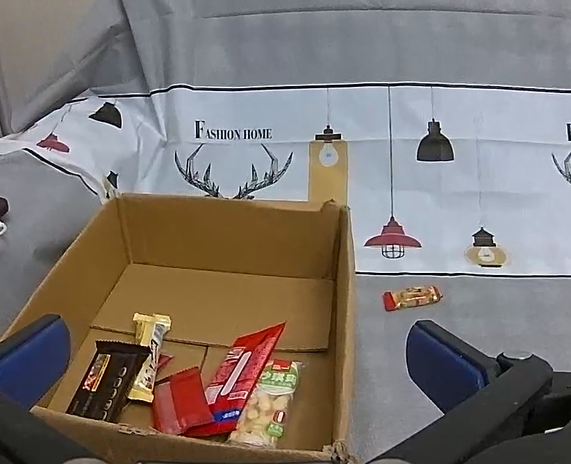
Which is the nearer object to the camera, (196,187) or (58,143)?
(58,143)

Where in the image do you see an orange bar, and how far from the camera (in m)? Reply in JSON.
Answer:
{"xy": [412, 298], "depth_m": 0.630}

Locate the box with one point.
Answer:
[341, 331]

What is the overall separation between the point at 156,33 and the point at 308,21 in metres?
0.251

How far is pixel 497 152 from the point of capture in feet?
2.450

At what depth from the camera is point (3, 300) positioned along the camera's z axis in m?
0.464

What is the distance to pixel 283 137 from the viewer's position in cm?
80.7

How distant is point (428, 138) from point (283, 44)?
27.4 cm

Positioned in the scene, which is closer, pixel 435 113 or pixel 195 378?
pixel 195 378

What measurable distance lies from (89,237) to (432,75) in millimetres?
561

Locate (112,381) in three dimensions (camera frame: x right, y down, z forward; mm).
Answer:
(-150, 133, 426)

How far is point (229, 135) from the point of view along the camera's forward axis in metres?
0.815

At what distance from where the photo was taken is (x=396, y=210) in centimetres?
75.8

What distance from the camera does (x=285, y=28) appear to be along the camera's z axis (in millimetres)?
790

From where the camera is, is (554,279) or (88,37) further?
(88,37)

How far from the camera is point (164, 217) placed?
0.618 meters

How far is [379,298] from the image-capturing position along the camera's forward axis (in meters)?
0.641

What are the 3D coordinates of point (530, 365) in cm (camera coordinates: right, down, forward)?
(4.6, 2.5, 8.8)

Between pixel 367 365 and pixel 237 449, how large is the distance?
262 mm
